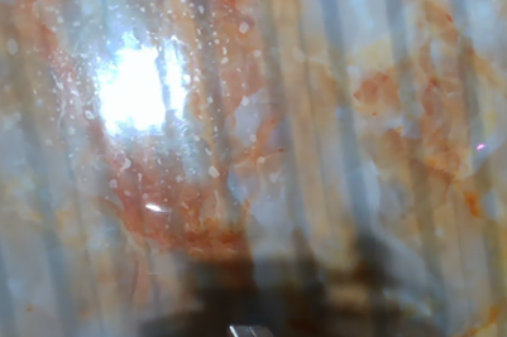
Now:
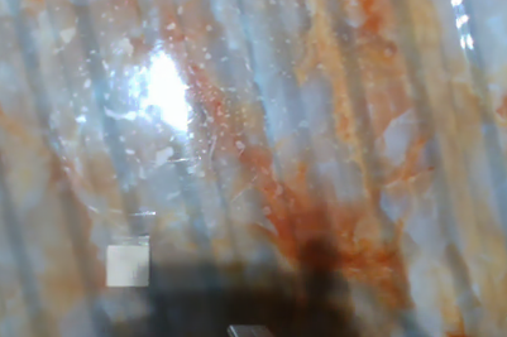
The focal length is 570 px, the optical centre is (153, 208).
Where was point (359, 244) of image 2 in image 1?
[205, 223]
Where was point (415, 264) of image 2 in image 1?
[260, 246]
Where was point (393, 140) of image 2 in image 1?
[244, 119]
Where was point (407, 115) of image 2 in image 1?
[260, 94]
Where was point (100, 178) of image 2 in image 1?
out of view
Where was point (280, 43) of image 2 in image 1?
[133, 12]
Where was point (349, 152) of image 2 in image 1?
[199, 129]
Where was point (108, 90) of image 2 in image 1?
out of view
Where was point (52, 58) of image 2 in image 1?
out of view
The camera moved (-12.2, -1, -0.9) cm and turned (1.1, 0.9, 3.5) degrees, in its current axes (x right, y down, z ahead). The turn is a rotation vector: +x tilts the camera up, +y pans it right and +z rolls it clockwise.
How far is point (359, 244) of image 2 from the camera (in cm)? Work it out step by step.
Same point in image 1: (205, 223)
Lens distortion: small
With the camera's turn undone = (205, 223) rotated by (-1.1, -0.9, -3.5) degrees = (197, 231)
Shift in x = 197 − 359 = -162 px
Pixels from centre = 197 − 153 = 44 px
Depth = (focal length × move right − pixels from centre × move ahead) ÷ shift = (570 × (-12.2) − 44 × (-0.9)) ÷ (-162) = (-6954 − (-39.6)) ÷ (-162) = -6914.4 ÷ (-162) = 42.7 cm
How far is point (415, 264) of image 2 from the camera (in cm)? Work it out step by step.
Same point in image 1: (260, 246)
Lens distortion: small
With the camera's turn undone = (260, 246) rotated by (-1.1, -0.9, -3.5) degrees = (253, 251)
Shift in x = 253 − 415 = -162 px
Pixels from centre = 253 − 153 = 100 px
Depth = (focal length × move right − pixels from centre × move ahead) ÷ shift = (570 × (-12.2) − 100 × (-0.9)) ÷ (-162) = (-6954 − (-90)) ÷ (-162) = -6864 ÷ (-162) = 42.4 cm
